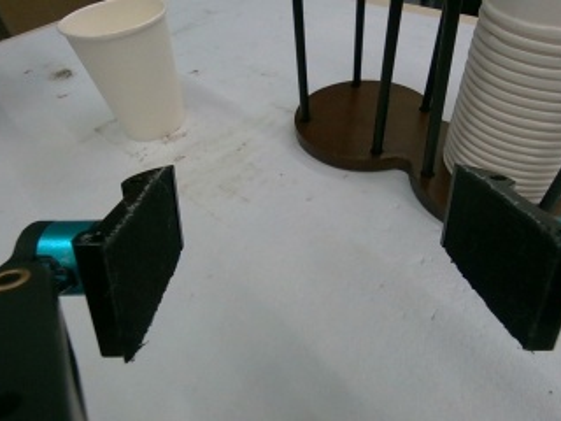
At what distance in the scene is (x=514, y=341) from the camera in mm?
173

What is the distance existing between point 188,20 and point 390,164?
385mm

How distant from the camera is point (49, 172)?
0.978ft

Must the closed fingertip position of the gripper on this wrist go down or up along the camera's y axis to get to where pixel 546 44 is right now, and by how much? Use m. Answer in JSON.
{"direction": "up", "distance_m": 0.076}

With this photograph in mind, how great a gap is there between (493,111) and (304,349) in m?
0.150

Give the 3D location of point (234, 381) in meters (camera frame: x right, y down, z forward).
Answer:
(-0.021, 0.078, 0.174)

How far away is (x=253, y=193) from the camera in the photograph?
0.258m

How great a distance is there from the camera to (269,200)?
25.2cm

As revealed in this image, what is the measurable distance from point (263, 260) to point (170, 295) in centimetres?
5.5

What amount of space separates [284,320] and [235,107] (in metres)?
0.210

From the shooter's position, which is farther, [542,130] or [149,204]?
[542,130]

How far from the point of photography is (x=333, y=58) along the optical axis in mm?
384

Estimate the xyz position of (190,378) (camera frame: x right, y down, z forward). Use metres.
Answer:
(-0.042, 0.078, 0.177)

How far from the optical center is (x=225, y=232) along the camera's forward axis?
23.7 cm

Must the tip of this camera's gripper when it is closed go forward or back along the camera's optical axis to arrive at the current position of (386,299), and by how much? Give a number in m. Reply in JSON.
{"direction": "forward", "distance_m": 0.082}

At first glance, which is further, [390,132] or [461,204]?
[390,132]

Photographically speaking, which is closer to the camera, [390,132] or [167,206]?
[167,206]

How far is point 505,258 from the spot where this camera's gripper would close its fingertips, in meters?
0.050

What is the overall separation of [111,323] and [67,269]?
0.015 meters

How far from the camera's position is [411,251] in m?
0.213

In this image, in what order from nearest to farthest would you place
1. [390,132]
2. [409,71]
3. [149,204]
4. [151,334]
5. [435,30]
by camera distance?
[149,204], [151,334], [390,132], [409,71], [435,30]

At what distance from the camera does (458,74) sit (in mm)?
339

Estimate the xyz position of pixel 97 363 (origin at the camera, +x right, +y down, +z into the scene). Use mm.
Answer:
(-90, 75, 186)

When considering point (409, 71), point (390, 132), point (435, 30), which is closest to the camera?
point (390, 132)

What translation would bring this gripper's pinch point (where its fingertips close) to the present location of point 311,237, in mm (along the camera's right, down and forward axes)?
(9, 10, 115)

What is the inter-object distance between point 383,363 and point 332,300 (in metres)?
0.039

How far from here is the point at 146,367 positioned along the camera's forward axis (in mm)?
183
